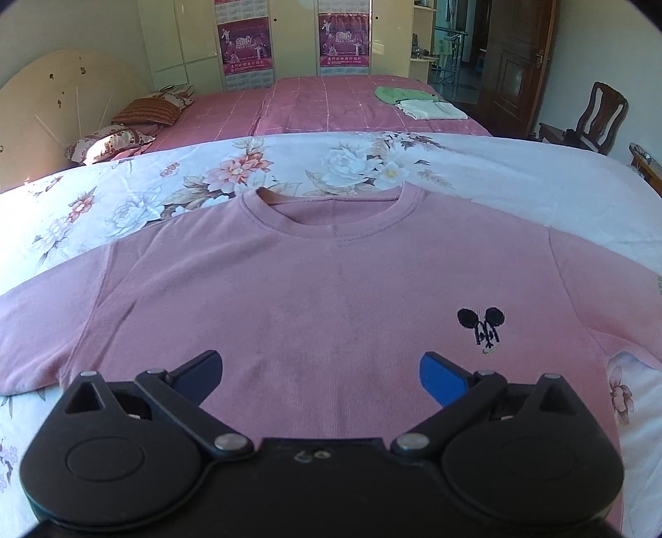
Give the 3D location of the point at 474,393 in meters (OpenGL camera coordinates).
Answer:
(0.046, -0.034, -0.080)

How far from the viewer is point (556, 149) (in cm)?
44.9

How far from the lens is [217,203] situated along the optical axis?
341mm

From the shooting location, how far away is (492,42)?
2112 mm

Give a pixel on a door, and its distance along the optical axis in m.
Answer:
[513, 62], 1.964 m

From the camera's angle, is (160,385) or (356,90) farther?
(356,90)

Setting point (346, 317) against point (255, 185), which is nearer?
point (346, 317)

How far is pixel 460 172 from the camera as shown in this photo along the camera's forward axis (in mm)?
379

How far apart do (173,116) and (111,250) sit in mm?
1524

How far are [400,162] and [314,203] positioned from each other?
165 mm

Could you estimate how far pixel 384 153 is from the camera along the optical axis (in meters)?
0.41

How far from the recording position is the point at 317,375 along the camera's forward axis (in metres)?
0.21

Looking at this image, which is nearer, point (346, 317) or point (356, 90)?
point (346, 317)

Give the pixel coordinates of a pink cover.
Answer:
[331,104]

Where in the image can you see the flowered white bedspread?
(290,170)

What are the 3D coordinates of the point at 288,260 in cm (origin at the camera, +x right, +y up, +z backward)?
(-3.2, 1.9, -27.9)

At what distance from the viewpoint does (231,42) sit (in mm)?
1731

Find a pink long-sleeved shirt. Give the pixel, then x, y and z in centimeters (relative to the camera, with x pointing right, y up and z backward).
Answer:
[315, 290], at (-0.6, -0.8, -25.1)

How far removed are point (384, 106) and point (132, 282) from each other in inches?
50.66

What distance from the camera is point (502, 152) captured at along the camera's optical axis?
0.42m

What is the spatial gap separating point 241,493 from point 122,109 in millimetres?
2191

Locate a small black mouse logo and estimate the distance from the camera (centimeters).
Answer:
[482,327], 22.8 centimeters
